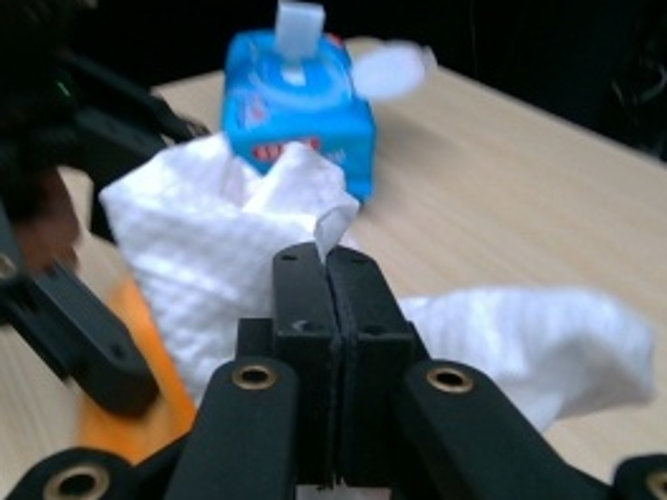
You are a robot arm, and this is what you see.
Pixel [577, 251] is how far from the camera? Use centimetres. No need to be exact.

42 cm

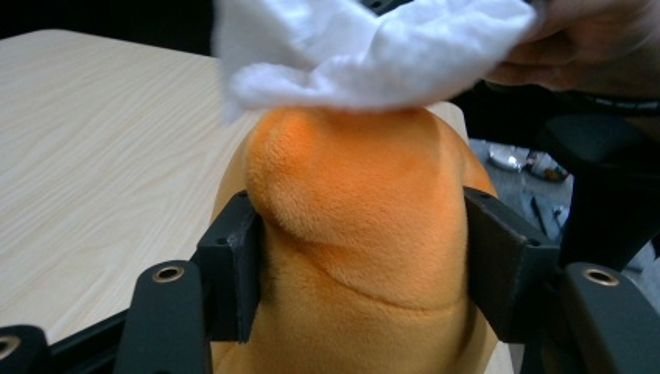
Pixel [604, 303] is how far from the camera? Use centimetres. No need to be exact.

5 cm

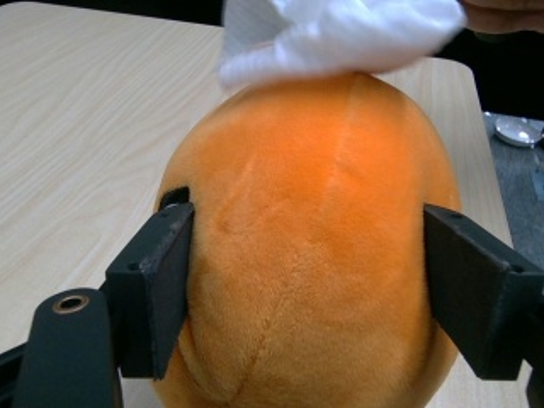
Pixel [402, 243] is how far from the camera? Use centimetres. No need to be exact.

8 cm

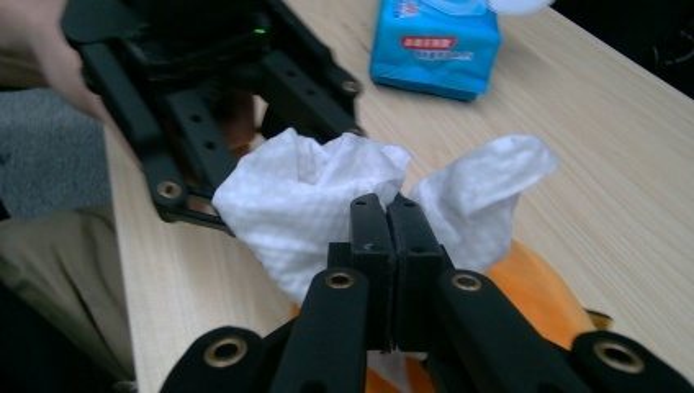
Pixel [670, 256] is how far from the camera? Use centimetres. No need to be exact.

27 cm

